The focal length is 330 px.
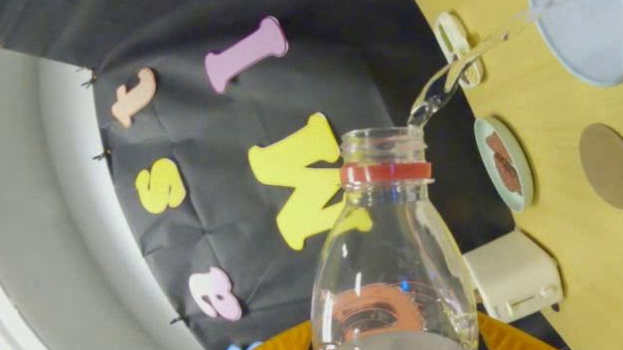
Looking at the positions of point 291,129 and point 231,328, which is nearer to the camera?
point 291,129

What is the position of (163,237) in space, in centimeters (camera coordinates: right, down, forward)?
(-62.0, 27.2, 121.6)

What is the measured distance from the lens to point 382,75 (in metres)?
0.800

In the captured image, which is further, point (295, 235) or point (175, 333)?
point (175, 333)

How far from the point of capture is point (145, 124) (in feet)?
3.786

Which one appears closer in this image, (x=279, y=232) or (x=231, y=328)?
(x=279, y=232)

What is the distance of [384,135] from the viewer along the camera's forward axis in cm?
9.8

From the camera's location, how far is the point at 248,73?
0.948 metres

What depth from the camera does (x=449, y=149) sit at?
750 millimetres

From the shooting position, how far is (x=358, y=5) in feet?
2.621

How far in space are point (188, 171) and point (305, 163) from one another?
461 millimetres

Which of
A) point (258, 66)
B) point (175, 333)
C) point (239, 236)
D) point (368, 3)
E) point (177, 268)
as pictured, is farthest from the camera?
point (175, 333)

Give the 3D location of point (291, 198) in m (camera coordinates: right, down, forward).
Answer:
(-0.060, 0.077, 0.956)

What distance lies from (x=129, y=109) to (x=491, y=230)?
139.5 centimetres

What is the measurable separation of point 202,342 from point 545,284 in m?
1.411

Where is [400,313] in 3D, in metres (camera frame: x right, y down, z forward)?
(0.024, 0.047, 0.085)

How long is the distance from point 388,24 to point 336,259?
85.9 centimetres

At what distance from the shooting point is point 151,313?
1.437 meters

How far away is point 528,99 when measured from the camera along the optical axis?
1.225ft

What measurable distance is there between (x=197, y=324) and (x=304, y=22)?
1391 millimetres

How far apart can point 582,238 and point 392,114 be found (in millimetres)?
569

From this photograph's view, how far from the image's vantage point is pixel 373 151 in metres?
0.098

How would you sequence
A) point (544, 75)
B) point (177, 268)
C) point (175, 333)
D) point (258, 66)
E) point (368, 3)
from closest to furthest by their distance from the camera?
1. point (544, 75)
2. point (368, 3)
3. point (258, 66)
4. point (177, 268)
5. point (175, 333)
